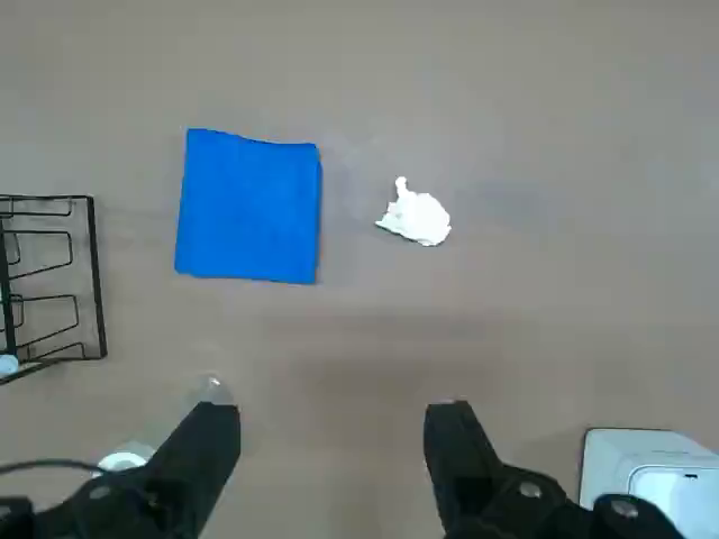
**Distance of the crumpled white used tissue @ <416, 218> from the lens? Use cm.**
The camera is 57.2 cm from the crumpled white used tissue @ <416, 218>.

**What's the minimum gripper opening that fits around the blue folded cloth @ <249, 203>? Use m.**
Something like 0.182 m.

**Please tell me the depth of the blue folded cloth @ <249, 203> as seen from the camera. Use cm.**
Roughly 56.3 cm.

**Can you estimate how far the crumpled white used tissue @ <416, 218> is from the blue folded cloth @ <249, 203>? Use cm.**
I'd say 21.7 cm.

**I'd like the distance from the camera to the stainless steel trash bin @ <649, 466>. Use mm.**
It's 504 mm away.

